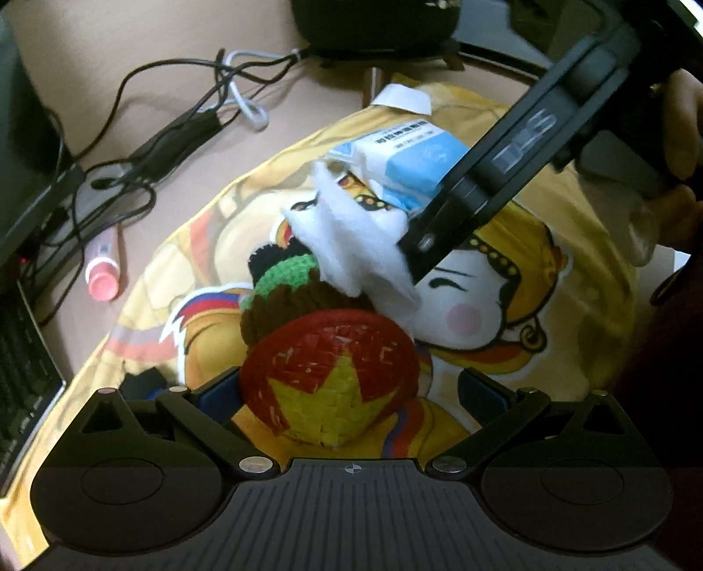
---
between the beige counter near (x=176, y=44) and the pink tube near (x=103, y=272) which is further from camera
beige counter
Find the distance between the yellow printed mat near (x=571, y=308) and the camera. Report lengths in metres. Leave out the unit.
0.183
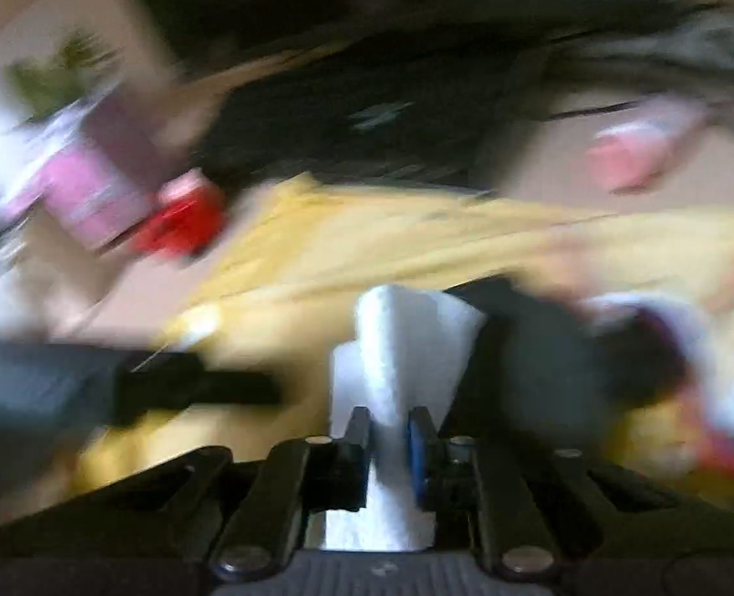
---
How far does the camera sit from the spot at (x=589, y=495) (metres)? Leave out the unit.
0.068
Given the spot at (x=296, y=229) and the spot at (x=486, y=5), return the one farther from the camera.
spot at (x=296, y=229)
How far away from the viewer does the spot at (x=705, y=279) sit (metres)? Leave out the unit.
0.185
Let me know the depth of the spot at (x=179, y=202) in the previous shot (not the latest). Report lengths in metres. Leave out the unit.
0.284
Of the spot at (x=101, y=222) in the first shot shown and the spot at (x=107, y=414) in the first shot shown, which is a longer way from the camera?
spot at (x=101, y=222) in the first shot shown
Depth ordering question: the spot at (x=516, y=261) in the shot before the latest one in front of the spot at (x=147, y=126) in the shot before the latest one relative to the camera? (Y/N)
Y
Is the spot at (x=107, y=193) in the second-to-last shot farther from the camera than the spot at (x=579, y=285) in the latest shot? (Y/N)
Y
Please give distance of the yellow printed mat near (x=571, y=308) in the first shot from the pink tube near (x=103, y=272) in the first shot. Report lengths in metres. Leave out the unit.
0.346
